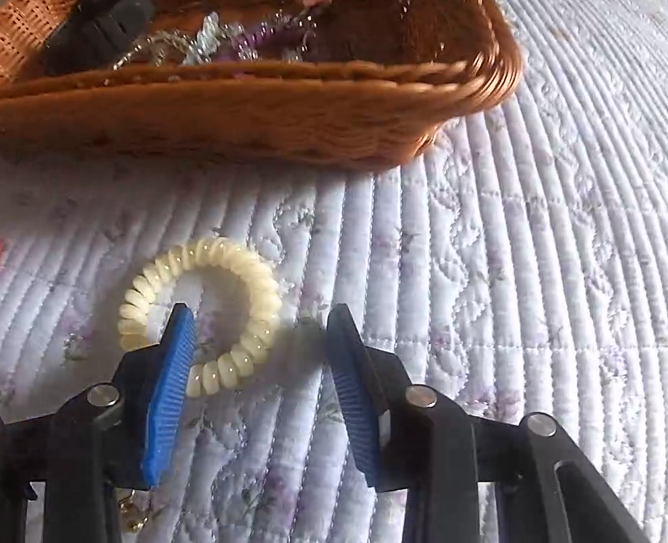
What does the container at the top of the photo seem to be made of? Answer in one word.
Wicker

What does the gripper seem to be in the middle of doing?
It seems to be picking up or setting down a coiled hair tie, perhaps to tidy accessories.

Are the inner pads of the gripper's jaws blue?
Yes, they are blue.

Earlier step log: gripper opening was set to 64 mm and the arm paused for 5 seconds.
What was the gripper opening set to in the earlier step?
64 mm

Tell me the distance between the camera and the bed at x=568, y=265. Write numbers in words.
Fourteen centimetres.

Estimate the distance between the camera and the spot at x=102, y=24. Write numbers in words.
Fifteen centimetres.

